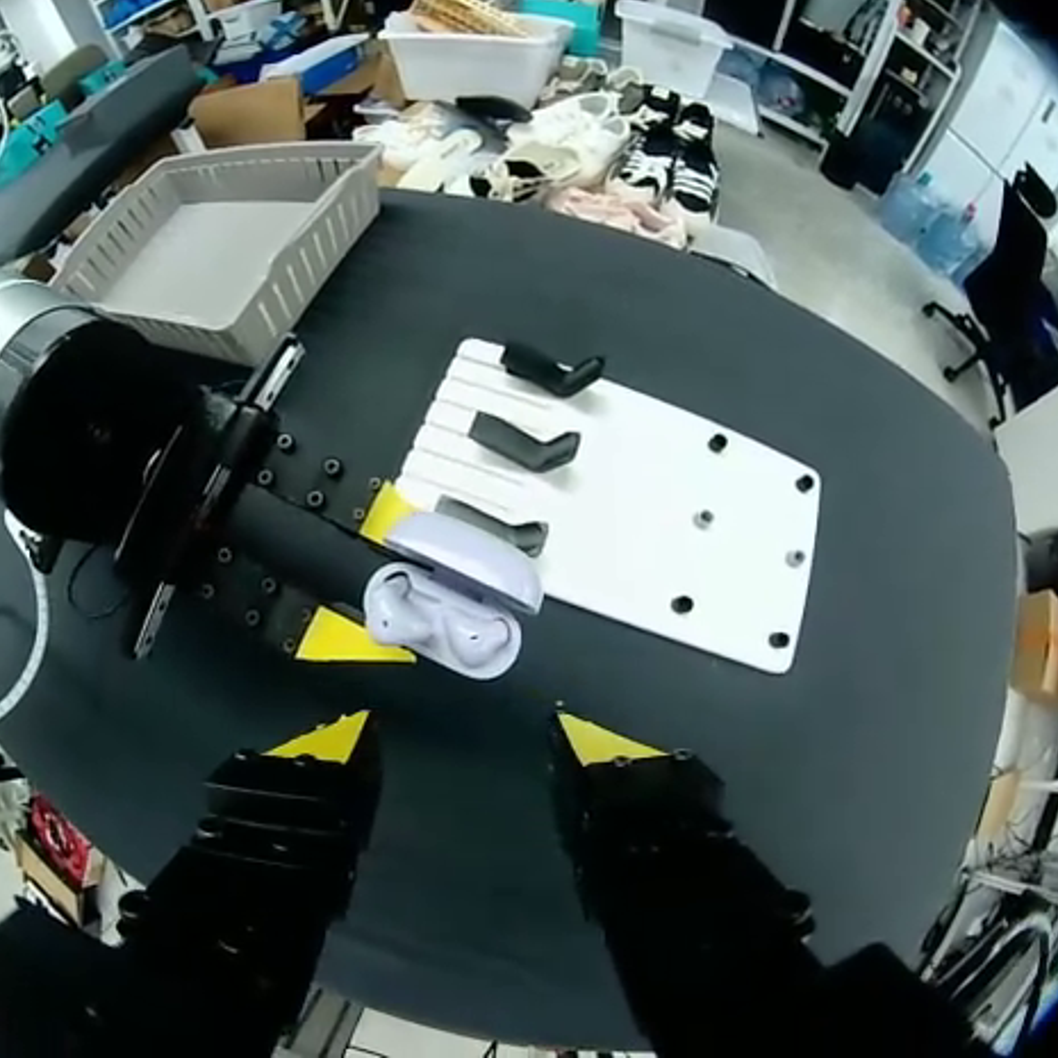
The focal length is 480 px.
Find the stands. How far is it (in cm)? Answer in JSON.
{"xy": [524, 444], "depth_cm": 29.2}
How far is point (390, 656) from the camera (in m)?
0.146
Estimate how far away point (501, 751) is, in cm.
27.8
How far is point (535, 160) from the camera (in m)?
0.600
